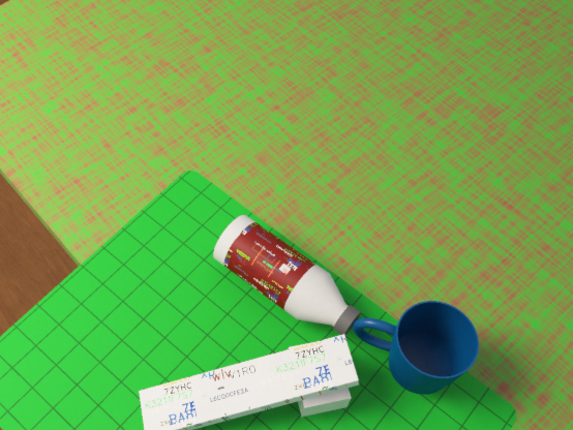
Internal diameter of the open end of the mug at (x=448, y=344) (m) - 0.07m
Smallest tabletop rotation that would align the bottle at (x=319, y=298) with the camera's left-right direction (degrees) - 37°
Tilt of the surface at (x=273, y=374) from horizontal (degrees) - 12°
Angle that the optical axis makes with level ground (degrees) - 58°
